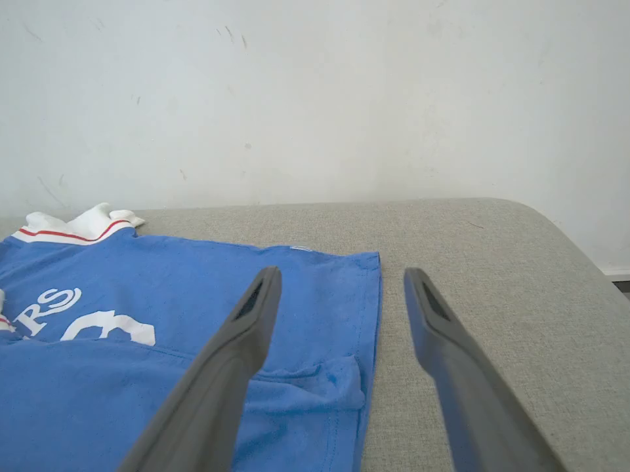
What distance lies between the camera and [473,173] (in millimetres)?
560

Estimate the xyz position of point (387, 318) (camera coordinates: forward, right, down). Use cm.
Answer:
(28.3, 6.4, 7.3)

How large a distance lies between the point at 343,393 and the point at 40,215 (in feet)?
1.440

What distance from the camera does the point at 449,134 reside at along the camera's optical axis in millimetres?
521

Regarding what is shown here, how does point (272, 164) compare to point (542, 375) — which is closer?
point (542, 375)

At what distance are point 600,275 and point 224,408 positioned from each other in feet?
1.389

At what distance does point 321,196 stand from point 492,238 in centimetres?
31.7

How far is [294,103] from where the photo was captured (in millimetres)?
506

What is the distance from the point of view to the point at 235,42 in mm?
457

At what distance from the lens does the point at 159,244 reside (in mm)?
388

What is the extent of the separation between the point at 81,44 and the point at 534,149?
2.366ft

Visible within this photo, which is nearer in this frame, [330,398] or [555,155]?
[330,398]

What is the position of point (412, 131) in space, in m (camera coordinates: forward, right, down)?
(0.522, 0.161, -0.173)

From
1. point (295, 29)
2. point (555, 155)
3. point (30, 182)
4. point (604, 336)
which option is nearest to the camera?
point (604, 336)

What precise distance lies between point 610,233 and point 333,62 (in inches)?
26.17

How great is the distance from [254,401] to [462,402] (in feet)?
0.618

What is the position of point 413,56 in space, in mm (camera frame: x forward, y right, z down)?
(453, 142, -260)

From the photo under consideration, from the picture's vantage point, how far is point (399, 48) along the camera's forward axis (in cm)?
44.8

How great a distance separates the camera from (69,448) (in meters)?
0.218

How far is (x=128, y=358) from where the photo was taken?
0.263 metres

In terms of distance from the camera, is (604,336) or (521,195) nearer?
(604,336)

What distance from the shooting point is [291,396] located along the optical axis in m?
0.220

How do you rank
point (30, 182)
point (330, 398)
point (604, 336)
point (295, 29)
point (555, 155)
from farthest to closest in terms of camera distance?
point (30, 182) → point (555, 155) → point (295, 29) → point (604, 336) → point (330, 398)
